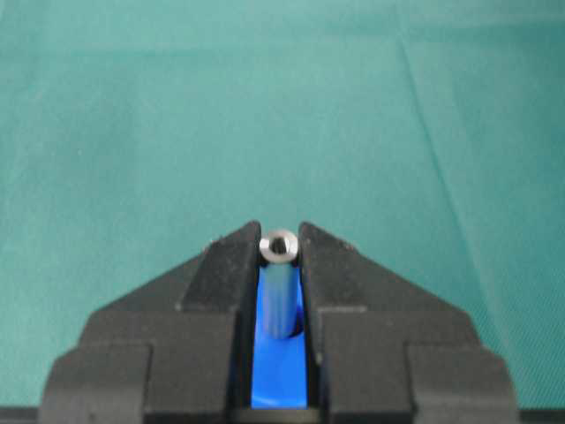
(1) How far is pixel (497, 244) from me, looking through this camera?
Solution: 27.0cm
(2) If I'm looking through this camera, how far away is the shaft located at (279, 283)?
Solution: 15.0cm
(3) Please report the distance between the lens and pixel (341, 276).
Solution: 11.1cm
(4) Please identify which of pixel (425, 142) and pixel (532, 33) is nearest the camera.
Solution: pixel (425, 142)
